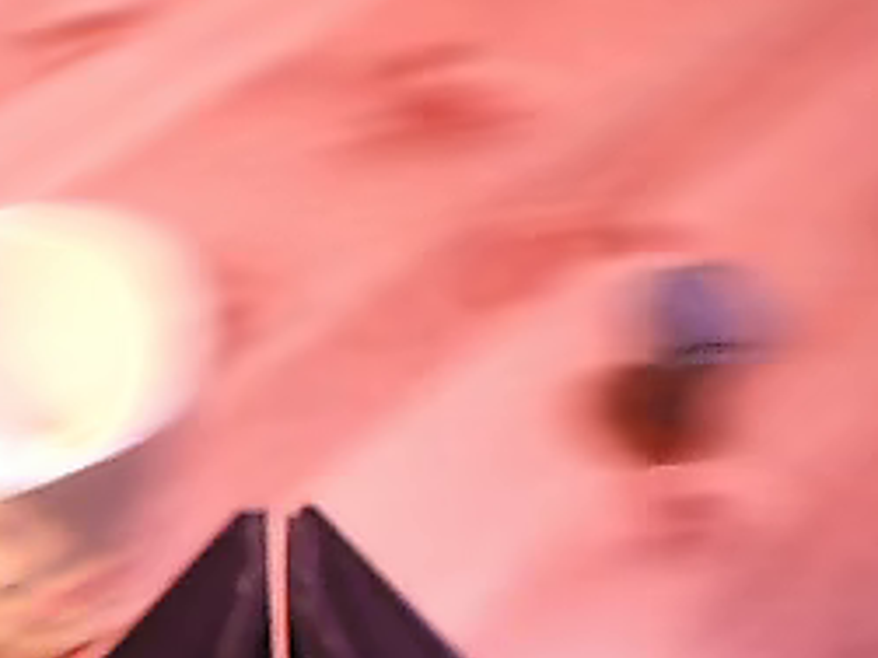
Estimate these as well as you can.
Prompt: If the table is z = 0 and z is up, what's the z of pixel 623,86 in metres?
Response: approximately 0.000 metres

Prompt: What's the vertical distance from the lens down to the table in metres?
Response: approximately 0.357 metres

